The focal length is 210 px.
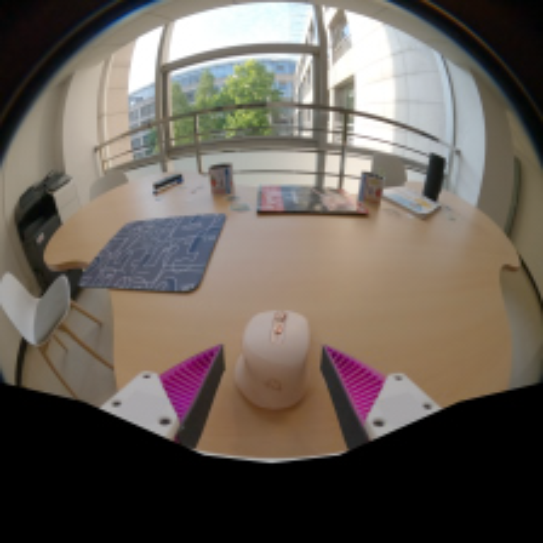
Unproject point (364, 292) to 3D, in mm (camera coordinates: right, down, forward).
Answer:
(133, 30, 283)

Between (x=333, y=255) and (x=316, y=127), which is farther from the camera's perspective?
(x=316, y=127)

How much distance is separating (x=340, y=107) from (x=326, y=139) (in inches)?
13.69

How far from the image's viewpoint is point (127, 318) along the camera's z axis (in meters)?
0.243

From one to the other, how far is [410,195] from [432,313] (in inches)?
23.62

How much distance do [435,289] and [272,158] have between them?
1810 mm

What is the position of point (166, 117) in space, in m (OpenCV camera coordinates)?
(-1.022, -1.479, 1.430)

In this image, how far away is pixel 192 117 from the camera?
4.708 ft

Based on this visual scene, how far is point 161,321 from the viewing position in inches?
9.63

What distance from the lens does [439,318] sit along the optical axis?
233mm

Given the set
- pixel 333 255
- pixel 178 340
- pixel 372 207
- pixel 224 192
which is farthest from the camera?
pixel 224 192

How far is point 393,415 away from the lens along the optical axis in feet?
0.202

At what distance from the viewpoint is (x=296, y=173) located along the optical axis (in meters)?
1.791

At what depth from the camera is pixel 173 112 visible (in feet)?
4.729

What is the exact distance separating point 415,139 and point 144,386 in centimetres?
242.9

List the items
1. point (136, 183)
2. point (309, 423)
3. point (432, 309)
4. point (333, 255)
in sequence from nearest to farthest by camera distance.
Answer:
point (309, 423), point (432, 309), point (333, 255), point (136, 183)

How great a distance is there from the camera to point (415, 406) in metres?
0.063

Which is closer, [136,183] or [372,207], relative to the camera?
[372,207]

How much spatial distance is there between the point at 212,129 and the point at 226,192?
4.863 feet

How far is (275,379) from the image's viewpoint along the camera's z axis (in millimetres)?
162

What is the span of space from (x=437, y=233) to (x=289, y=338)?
516 millimetres

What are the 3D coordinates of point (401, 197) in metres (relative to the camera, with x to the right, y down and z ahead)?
(0.441, -0.250, 0.594)
